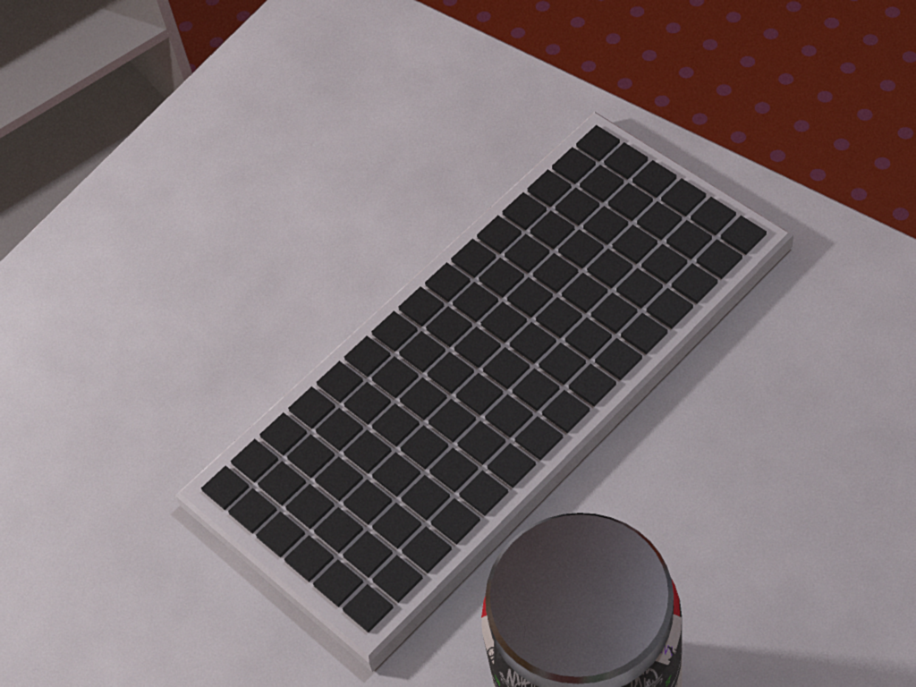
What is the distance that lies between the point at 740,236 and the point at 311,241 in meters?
0.221

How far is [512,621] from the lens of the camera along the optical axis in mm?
676

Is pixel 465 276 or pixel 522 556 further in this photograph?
pixel 465 276

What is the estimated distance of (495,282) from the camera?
0.890 m

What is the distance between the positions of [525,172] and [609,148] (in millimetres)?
48

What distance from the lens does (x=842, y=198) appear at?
1.928 m

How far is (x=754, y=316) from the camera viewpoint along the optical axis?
2.900ft

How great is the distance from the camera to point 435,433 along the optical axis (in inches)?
33.43

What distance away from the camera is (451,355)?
86.9 centimetres

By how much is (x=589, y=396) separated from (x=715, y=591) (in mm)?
110

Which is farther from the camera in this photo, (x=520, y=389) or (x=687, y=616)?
(x=520, y=389)

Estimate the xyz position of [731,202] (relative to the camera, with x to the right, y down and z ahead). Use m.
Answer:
(0.137, -0.071, 0.906)

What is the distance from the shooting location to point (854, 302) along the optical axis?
0.882 meters

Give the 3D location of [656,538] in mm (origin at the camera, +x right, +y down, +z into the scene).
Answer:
(90, 89, 822)

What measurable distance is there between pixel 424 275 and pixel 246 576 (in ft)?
0.581

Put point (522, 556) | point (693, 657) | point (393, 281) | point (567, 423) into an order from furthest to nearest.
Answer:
point (393, 281)
point (567, 423)
point (693, 657)
point (522, 556)

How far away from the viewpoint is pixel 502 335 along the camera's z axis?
0.872 metres
